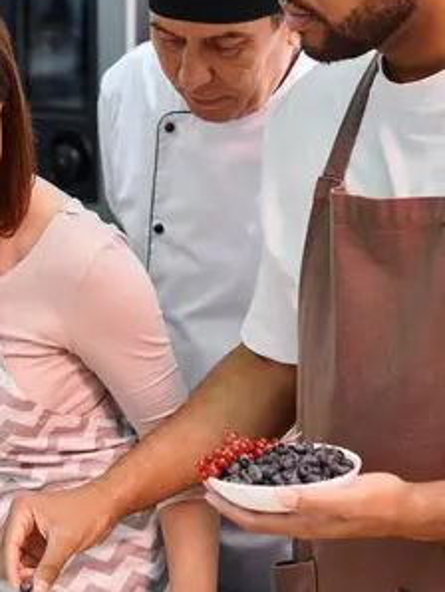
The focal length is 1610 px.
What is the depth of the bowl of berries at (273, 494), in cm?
147.2
